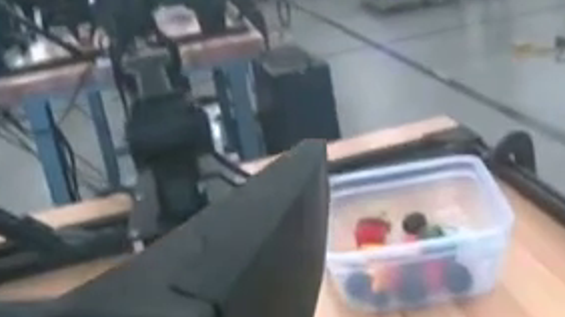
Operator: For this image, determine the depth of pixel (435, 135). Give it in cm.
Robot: 87.3
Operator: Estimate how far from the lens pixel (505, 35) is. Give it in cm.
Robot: 462.5
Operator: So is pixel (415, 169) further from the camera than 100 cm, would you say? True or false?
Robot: false
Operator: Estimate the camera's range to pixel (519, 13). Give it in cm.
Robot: 474.8
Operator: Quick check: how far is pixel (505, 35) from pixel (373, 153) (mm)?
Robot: 4156
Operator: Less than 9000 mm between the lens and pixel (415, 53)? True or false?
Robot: true
